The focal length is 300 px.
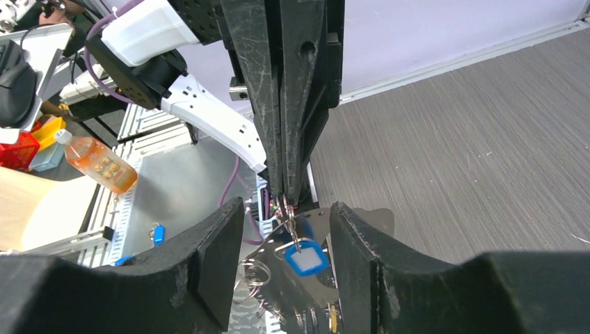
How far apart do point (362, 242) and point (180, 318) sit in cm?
5.3

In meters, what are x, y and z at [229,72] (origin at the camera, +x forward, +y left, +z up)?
(0.737, 0.152, 0.243)

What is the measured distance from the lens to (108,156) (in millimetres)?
710

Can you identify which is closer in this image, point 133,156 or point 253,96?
point 253,96

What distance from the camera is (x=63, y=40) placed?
1.458 feet

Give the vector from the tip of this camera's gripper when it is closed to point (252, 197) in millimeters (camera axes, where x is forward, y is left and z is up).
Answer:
(510, 81, -41)

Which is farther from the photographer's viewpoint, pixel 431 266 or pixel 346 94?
pixel 346 94

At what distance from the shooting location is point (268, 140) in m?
0.158

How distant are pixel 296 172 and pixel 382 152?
19.88 inches

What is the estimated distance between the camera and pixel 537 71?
2.050ft

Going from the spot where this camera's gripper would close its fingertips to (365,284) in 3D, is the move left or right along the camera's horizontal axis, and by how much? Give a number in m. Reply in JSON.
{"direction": "right", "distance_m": 0.022}

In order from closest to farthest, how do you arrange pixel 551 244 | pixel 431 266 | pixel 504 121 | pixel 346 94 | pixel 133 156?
pixel 431 266 < pixel 551 244 < pixel 504 121 < pixel 346 94 < pixel 133 156

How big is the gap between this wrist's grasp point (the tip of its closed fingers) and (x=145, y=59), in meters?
0.347

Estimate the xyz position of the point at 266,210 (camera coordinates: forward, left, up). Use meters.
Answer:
(0.630, 0.051, -0.083)

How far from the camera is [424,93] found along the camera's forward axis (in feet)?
2.238

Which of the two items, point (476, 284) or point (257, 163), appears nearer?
point (476, 284)

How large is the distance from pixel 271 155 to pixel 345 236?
68 millimetres

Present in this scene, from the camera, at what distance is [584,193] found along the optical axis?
473 millimetres

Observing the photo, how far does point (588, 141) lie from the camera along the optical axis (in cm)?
51.6

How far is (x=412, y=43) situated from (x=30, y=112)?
0.764m

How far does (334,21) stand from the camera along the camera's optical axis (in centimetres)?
17.7

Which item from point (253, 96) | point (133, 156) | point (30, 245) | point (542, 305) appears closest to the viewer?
point (542, 305)

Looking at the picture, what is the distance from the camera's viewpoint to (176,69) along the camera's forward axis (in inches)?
17.83

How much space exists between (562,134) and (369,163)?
0.343m

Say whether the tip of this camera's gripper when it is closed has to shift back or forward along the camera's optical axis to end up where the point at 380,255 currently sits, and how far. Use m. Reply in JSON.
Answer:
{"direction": "back", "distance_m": 0.070}

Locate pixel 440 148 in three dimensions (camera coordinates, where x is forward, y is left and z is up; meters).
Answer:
(0.592, -0.294, 0.044)

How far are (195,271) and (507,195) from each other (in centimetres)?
58.2
